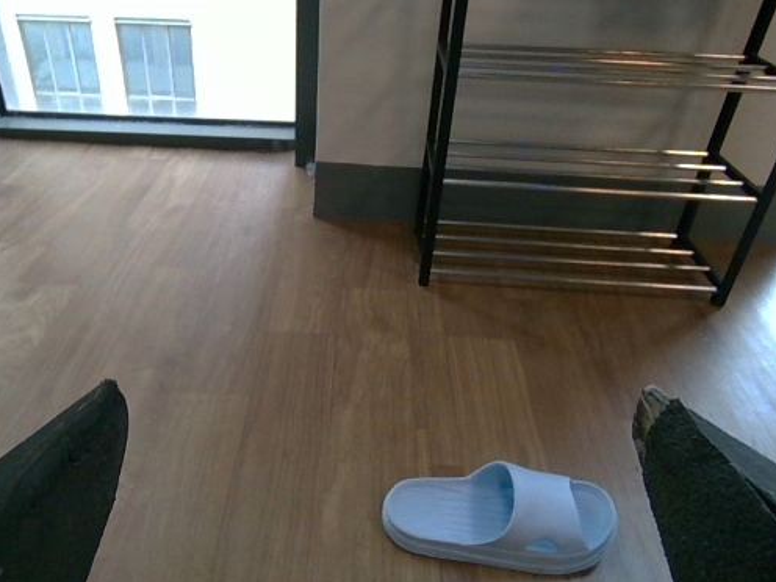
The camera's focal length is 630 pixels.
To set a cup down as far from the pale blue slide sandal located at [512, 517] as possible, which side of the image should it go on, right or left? left
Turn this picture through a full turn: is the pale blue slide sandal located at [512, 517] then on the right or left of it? right
